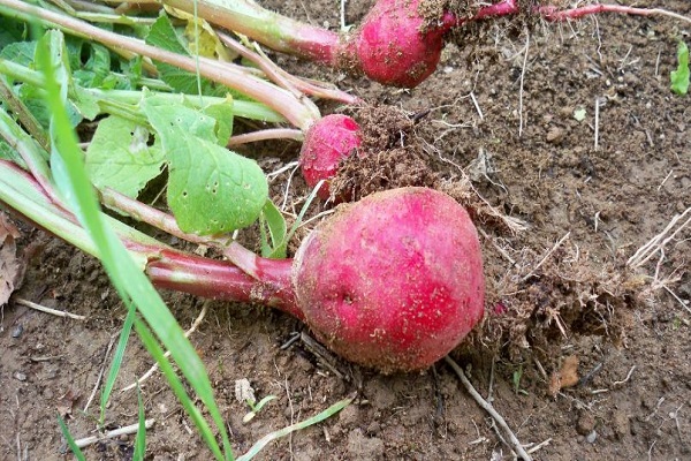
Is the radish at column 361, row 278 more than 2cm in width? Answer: Yep.
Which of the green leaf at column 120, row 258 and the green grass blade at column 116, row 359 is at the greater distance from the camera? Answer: The green grass blade.
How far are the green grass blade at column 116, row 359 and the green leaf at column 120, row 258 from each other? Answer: Approx. 7.7cm.
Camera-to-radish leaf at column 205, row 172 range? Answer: Approx. 32.2cm.
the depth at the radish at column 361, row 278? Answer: Approx. 31.9cm.
